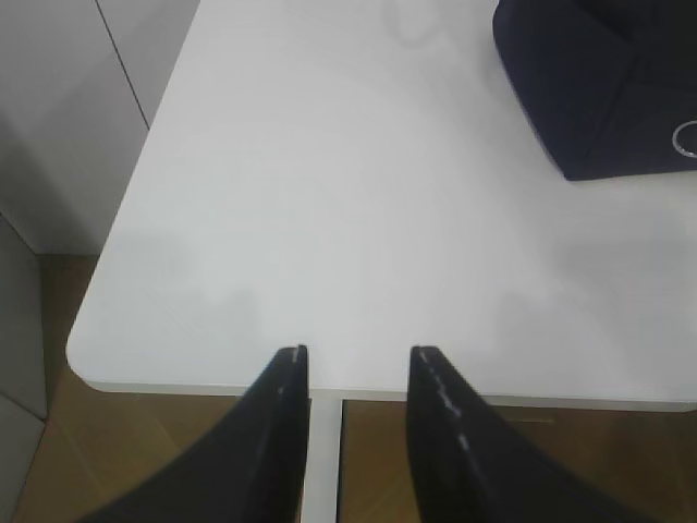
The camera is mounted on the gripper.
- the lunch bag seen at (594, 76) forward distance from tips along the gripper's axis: 295 mm
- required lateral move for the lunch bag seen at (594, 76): right
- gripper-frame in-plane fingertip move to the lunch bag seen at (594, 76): right 167 mm, then up 46 mm
